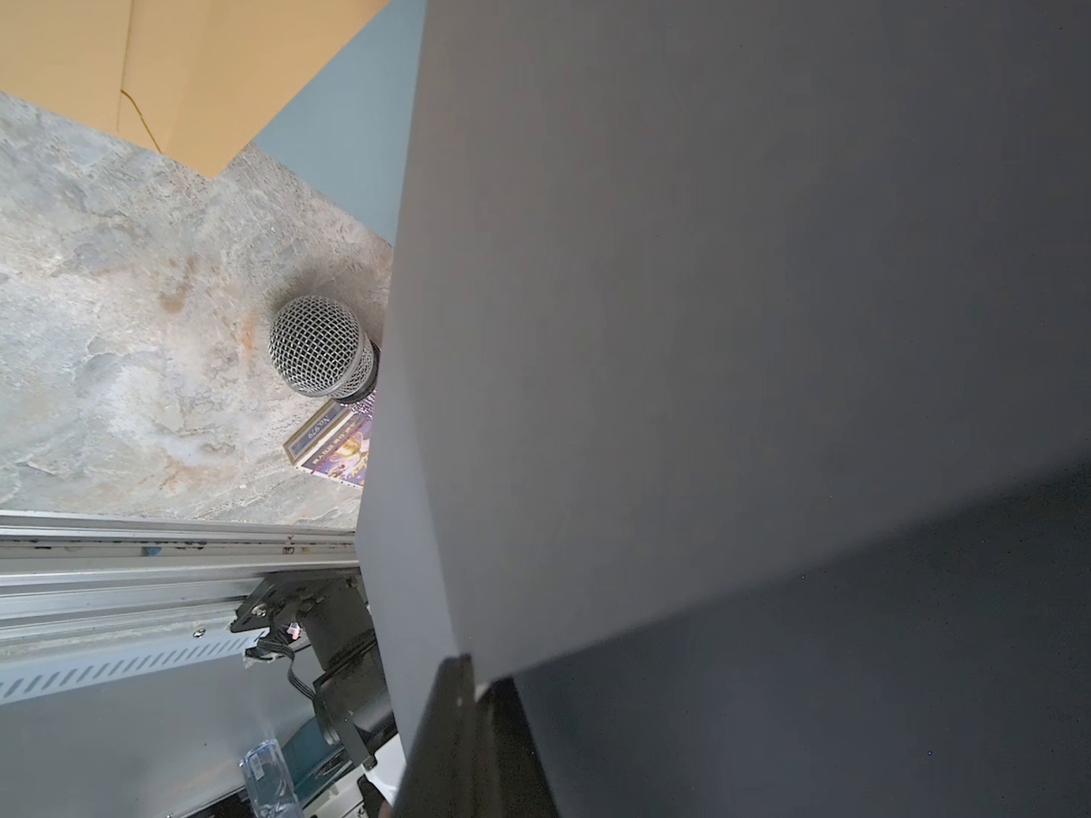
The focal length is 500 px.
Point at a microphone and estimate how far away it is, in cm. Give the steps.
Location: (322, 349)
Edge pixels: (314, 396), (335, 301)
Apparent size = √((335 − 314)² + (396 − 301)²) = 97 px
Real size ≈ 4.8 cm
Distance from the camera = focal length × real size ÷ apparent size = 500 × 4.8 ÷ 97 = 24.7 cm
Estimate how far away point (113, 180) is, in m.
0.186
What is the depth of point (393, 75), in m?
0.221
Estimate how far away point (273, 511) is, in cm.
39.1
